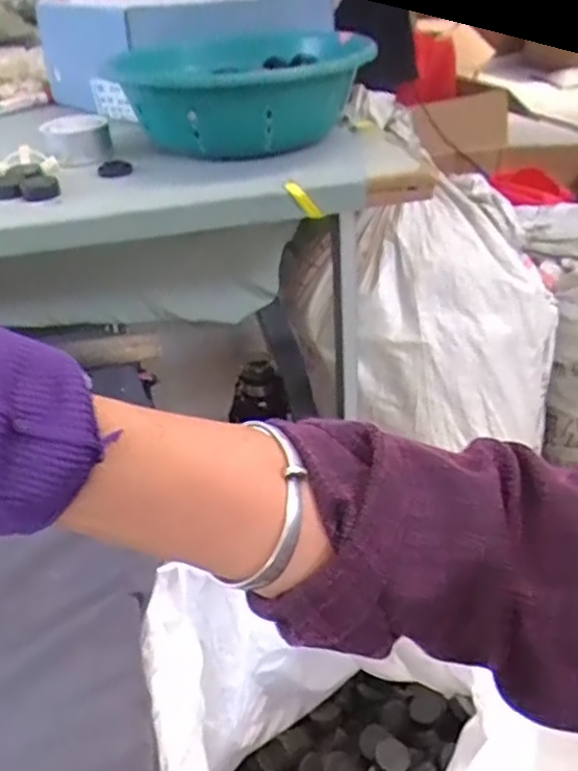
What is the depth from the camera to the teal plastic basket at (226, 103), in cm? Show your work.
Edge pixels: (121, 88), (377, 53)
Real size parallel to the image plane: about 26.8 cm
Size in the image = sqrt((377 - 121)^2 + (88 - 53)^2) = 258 px
Focal length: about 690 px
Depth = focal length * real size / size in the image = 690 * 26.8 / 258 = 71.7 cm
